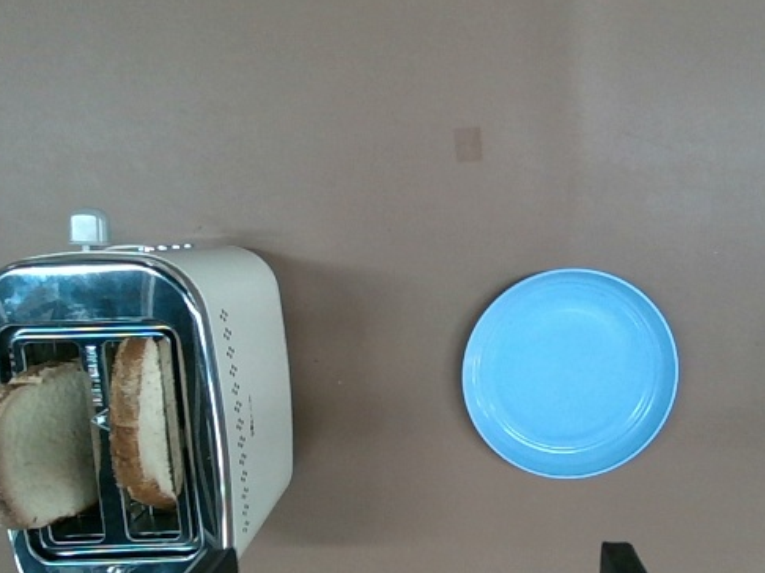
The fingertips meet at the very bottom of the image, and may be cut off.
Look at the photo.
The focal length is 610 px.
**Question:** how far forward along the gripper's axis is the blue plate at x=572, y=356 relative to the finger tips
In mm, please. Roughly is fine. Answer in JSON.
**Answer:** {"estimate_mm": 408}

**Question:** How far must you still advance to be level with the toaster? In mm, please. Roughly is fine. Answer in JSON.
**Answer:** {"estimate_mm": 241}

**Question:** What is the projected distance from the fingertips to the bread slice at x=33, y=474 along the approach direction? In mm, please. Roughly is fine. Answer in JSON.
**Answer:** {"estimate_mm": 209}

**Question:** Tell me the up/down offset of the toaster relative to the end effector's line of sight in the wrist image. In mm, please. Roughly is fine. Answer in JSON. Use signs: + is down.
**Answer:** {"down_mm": -59}

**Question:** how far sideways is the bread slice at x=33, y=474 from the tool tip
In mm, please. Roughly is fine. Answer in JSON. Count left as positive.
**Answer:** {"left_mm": 258}

